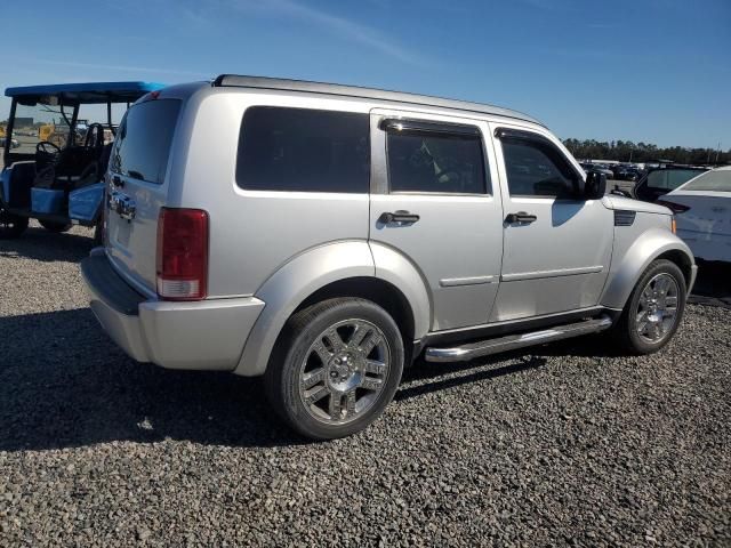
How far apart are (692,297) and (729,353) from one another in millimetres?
2314

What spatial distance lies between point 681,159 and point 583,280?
231 feet

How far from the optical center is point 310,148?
3.29m

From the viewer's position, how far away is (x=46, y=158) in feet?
31.3

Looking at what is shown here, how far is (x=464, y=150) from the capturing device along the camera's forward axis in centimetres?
393

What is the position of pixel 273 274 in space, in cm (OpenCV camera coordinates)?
(-48, 0, 312)

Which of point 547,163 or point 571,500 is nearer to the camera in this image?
point 571,500

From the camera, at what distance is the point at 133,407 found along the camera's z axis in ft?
12.3

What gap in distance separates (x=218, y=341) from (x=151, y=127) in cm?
138

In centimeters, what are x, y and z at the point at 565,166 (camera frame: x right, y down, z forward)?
(148, -80, 446)

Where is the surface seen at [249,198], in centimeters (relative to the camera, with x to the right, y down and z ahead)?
(-58, -38, 302)

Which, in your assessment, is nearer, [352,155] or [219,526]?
[219,526]

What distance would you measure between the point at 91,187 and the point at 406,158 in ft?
19.2

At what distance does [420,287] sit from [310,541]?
1609 millimetres

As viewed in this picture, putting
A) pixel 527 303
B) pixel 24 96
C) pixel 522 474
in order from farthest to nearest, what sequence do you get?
1. pixel 24 96
2. pixel 527 303
3. pixel 522 474

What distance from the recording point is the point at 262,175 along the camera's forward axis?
3094 millimetres

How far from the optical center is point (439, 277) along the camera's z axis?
3.71 metres

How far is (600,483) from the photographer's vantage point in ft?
10.3

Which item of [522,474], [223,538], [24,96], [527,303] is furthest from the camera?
[24,96]

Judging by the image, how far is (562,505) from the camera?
293 cm

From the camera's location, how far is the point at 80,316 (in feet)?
18.1

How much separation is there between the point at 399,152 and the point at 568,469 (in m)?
2.03

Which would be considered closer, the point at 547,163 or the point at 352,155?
the point at 352,155
